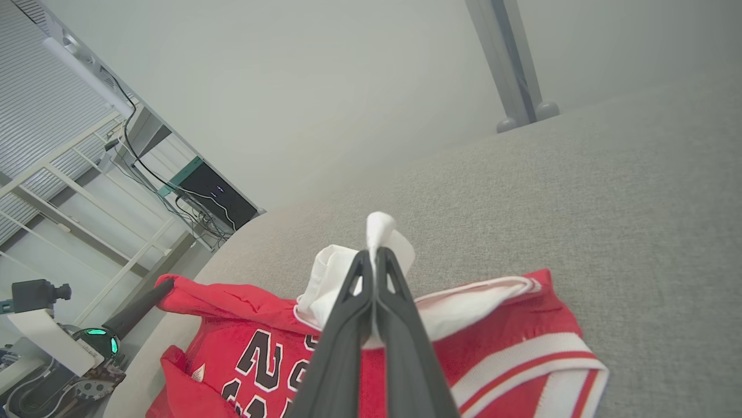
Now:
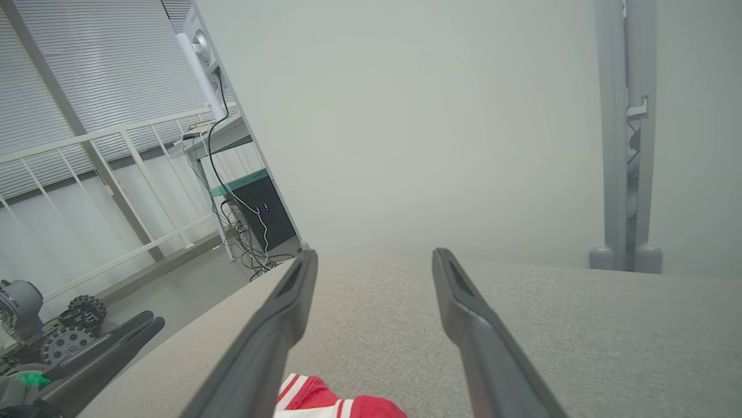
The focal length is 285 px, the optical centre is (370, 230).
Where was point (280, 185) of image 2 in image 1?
[216, 166]
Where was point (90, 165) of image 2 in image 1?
[33, 210]
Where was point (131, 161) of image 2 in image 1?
[71, 192]
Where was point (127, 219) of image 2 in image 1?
[95, 248]
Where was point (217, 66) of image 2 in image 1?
[99, 63]
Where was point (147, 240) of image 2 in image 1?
[125, 261]
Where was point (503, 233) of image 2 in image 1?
[422, 138]
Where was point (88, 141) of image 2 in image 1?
[18, 187]
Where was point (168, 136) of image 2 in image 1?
[96, 152]
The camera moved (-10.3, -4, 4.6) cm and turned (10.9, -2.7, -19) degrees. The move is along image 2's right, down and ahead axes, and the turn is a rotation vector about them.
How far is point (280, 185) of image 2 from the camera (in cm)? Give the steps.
Same point in image 1: (216, 166)
Lens distortion: small
With the camera's turn undone = (216, 166) rotated by (-10.9, 2.7, 19) degrees = (257, 180)
Shift in x = 257 - 280 = -23 px
Pixels from centre = 257 - 370 = -113 px
Depth = (focal length * move right - pixels from centre * move ahead) / shift = (285 * (-10.3) - (-113) * 4.6) / (-23) = (-2935.5 - (-519.8)) / (-23) = -2415.7 / (-23) = 105.0 cm
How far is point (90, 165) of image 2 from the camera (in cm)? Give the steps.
Same point in image 1: (33, 210)
Lens distortion: too large to triangulate
Estimated depth ≈ 161.9 cm
